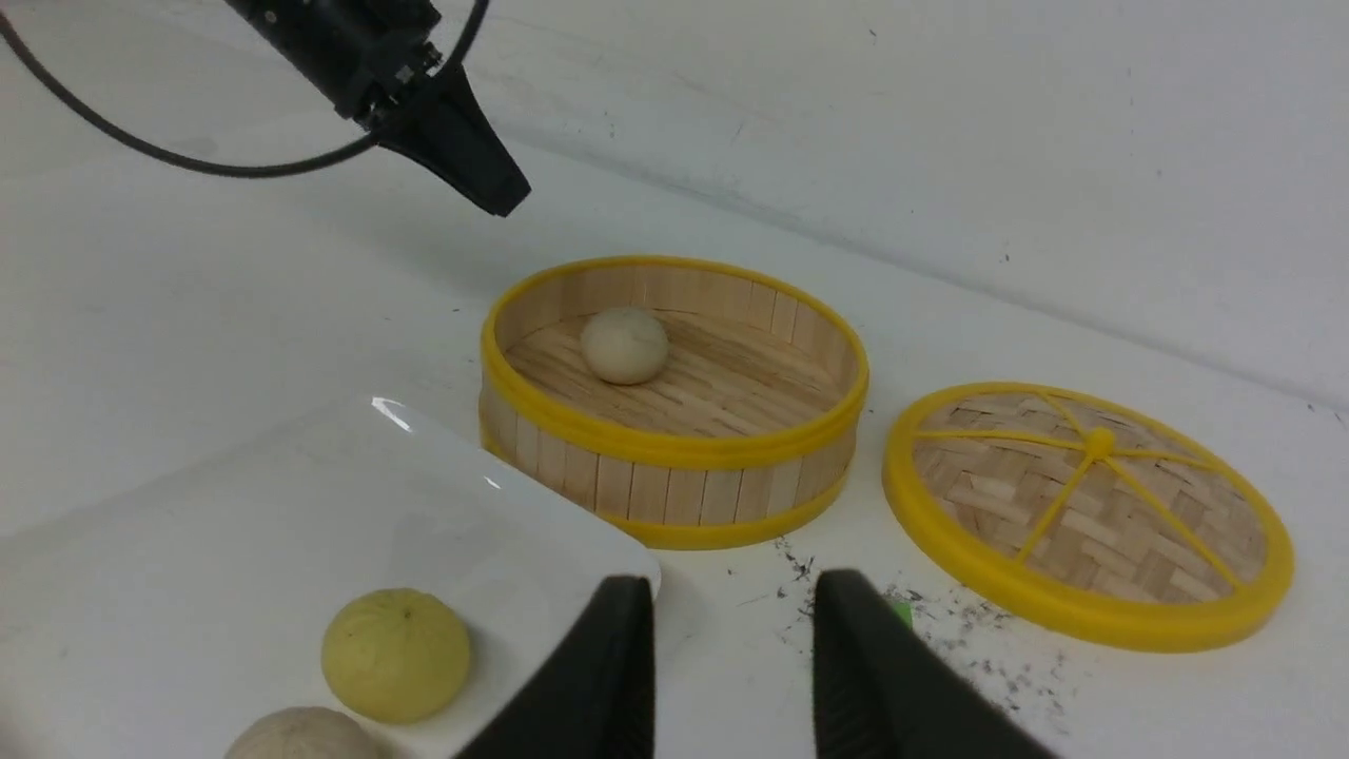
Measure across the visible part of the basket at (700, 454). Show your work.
Actual span ≈ 19.8 cm
Edge pixels: (484, 376), (854, 429)
Apparent span = √((854 − 484)² + (429 − 376)²) = 374 px
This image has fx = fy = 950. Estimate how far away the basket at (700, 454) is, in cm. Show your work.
Distance from the camera = focal length × actual span ÷ apparent span = 950 × 19.8 ÷ 374 = 50.3 cm
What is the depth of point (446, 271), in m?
0.737
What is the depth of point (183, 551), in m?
0.442
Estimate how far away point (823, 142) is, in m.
0.851
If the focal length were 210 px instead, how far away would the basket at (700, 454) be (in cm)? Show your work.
Distance from the camera = focal length × actual span ÷ apparent span = 210 × 19.8 ÷ 374 = 11.1 cm
